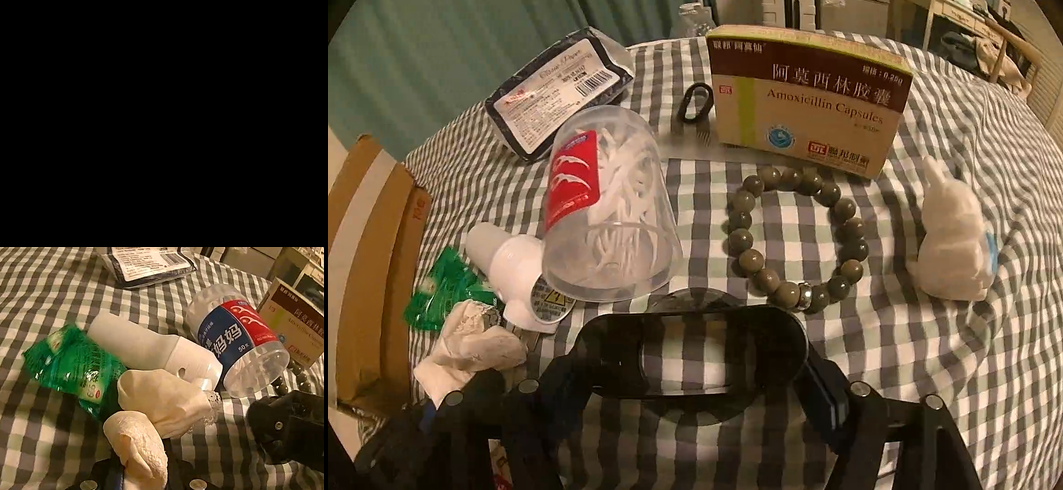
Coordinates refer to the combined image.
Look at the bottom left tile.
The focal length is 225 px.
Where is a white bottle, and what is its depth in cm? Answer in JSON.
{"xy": [149, 348], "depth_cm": 14.4}
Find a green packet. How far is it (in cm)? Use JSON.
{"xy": [76, 364], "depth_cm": 11.3}
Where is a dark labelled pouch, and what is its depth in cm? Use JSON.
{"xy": [149, 253], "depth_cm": 22.9}
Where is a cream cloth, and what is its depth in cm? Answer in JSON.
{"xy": [146, 461], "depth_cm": 8.6}
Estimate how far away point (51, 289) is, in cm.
19.6
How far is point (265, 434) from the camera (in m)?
0.130
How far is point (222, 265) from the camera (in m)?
0.314
